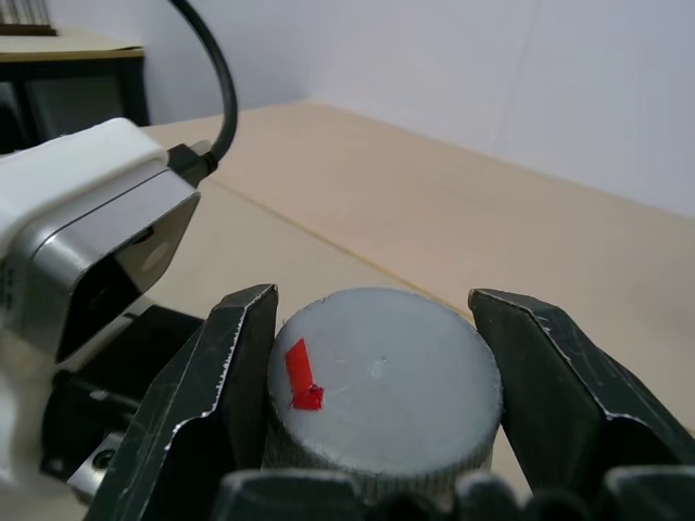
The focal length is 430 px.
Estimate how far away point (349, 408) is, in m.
0.075
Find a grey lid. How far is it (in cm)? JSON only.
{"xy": [406, 418], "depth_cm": 7.4}
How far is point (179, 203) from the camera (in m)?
0.103
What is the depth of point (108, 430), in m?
0.114
